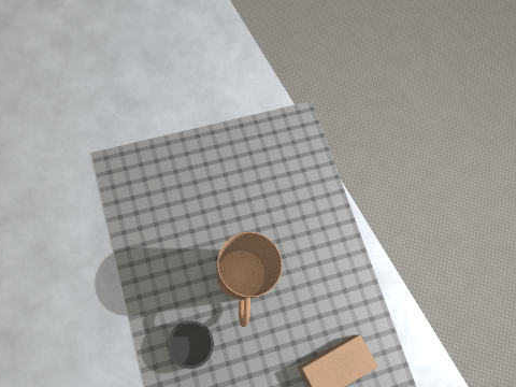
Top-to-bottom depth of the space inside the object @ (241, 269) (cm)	12.8 cm
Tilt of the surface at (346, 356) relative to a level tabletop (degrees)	0°
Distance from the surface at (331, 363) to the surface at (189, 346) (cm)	23.3 cm
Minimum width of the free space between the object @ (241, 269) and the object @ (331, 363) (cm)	11.7 cm
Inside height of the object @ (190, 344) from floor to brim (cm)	2.6 cm
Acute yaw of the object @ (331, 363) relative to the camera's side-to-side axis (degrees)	29°
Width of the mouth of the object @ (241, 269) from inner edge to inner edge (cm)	9.5 cm
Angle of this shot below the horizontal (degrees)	72°
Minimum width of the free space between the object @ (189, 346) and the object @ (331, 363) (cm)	14.6 cm
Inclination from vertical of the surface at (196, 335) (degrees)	90°
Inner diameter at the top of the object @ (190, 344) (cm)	6.6 cm
